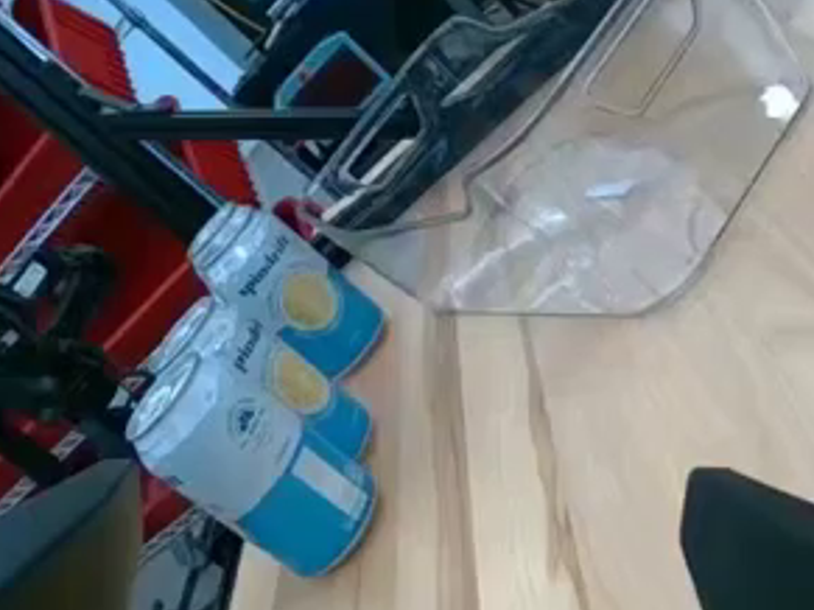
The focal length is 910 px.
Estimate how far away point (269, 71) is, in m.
3.36
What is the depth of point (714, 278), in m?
0.37
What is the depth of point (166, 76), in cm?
308.9
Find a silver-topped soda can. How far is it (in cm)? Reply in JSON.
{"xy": [230, 446], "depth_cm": 42.8}
